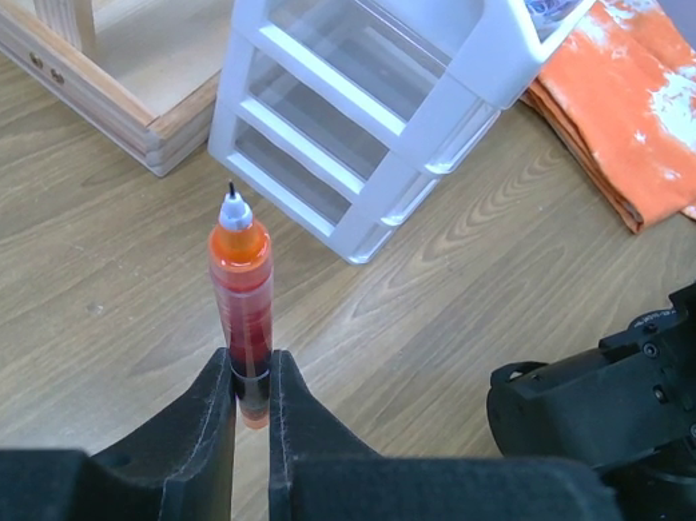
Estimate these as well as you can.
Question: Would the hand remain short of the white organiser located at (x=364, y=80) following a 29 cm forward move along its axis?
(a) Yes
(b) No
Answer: b

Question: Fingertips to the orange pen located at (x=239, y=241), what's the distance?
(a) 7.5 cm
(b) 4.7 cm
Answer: a

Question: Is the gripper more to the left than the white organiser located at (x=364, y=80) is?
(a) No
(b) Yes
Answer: b

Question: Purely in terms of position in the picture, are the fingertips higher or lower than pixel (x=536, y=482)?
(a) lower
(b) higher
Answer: b

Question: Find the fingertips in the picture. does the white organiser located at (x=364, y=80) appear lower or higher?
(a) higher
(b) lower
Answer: a

